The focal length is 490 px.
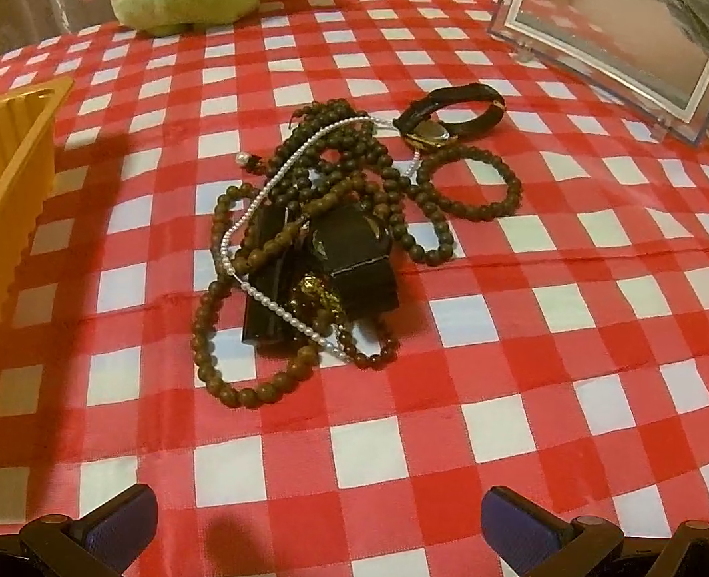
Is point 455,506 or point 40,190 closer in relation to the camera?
point 455,506

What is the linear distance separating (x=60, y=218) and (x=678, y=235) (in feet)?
1.258

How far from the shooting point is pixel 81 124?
1.107 feet

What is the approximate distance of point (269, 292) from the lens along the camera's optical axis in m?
0.207

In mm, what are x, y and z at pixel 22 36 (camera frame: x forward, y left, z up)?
(1097, 940, 801)

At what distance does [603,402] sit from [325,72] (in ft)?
1.003

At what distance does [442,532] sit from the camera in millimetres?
162

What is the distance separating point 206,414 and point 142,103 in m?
0.276

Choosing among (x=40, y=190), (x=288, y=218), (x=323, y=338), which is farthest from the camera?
(x=40, y=190)

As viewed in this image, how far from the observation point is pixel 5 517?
156mm

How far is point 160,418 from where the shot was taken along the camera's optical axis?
0.621ft

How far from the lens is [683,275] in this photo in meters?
0.247

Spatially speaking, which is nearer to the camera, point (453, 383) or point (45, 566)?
point (45, 566)

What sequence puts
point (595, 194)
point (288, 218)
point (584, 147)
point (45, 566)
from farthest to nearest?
1. point (584, 147)
2. point (595, 194)
3. point (288, 218)
4. point (45, 566)

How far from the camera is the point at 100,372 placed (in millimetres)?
203

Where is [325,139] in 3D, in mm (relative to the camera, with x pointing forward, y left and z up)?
(278, 15, 86)

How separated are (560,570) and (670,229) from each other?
10.90 inches

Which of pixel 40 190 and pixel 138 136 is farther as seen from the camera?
pixel 138 136

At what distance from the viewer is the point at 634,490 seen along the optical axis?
0.170m

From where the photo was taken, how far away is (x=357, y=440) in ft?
0.607

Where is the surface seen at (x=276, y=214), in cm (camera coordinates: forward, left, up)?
(23.5, 3.7, 3.6)

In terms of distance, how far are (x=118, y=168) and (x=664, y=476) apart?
1.149 ft

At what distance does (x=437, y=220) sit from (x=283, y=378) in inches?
4.65
